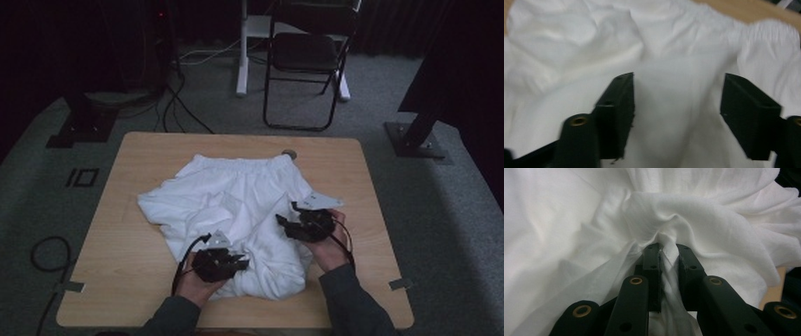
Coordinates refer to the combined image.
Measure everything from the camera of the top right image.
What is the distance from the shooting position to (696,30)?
0.303 metres

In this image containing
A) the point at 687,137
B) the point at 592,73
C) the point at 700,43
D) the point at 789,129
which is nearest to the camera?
the point at 789,129

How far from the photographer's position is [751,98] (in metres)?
0.075

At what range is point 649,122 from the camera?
0.184m

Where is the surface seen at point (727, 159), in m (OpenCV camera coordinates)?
(0.074, 0.074, 0.183)

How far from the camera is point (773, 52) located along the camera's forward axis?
0.273 meters

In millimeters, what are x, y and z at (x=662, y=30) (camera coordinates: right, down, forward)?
(17, -88, 303)

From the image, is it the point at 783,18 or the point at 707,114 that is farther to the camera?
the point at 783,18

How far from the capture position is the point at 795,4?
148.6 centimetres

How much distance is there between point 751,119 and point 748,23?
12.42 inches

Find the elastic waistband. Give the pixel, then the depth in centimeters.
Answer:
(718, 18), 32.7 centimeters

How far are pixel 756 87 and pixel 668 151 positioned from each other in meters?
0.116

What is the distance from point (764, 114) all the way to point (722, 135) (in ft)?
0.443

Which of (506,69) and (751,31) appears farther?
(751,31)

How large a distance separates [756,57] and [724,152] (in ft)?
0.522

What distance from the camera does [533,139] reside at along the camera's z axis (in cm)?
16.9

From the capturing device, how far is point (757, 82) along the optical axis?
24.3cm

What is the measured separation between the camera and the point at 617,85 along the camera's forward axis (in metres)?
0.091
